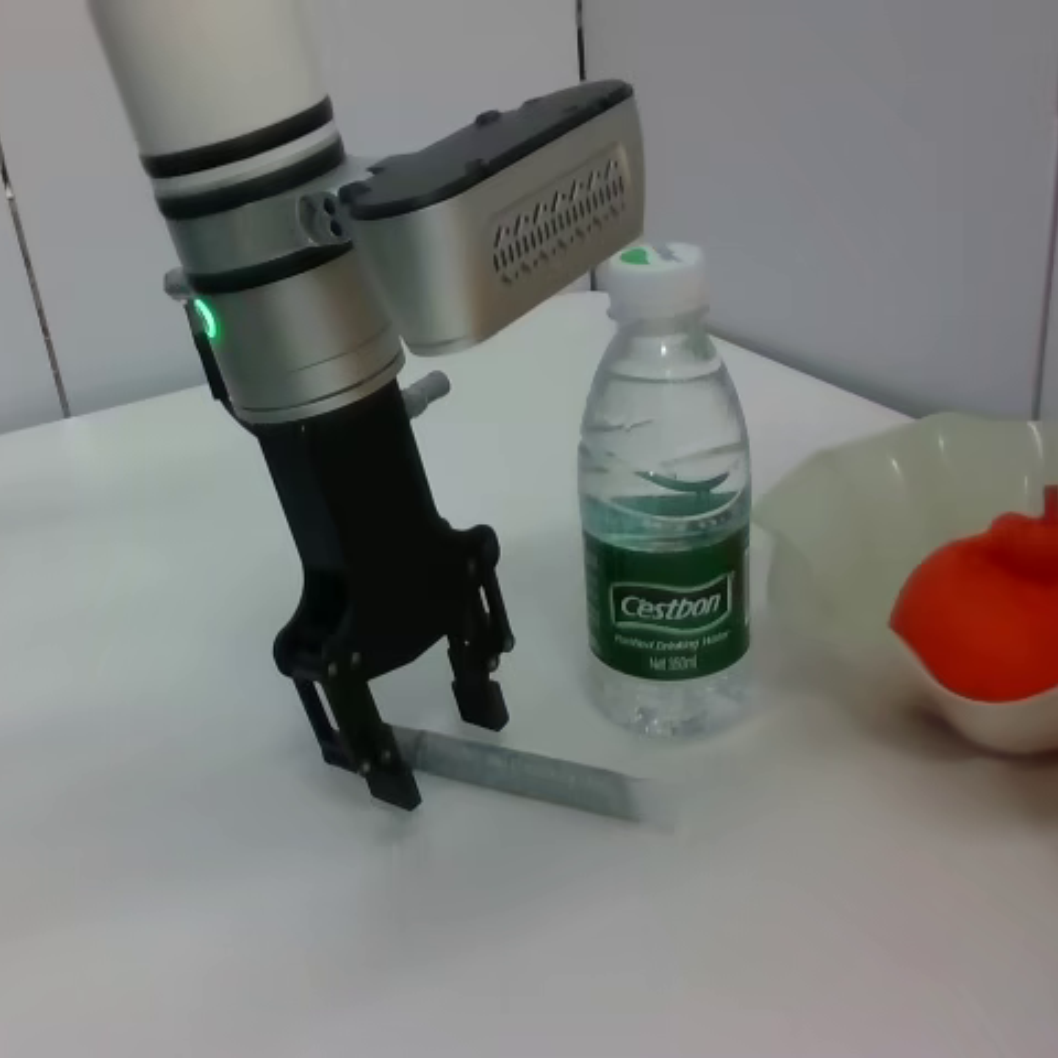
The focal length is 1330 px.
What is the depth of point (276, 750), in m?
0.53
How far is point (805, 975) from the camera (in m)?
0.40
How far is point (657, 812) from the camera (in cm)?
46.7
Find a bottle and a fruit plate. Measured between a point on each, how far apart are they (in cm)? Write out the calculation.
Bottle: pixel (662, 452), depth: about 45.3 cm
Fruit plate: pixel (858, 516), depth: about 56.0 cm
Difference across the image: about 10.6 cm
Depth difference = 56.0 - 45.3 = 10.7 cm
Distance = sqrt(difference across the image^2 + depth difference^2) = sqrt(10.6^2 + 10.7^2) = 15.1 cm
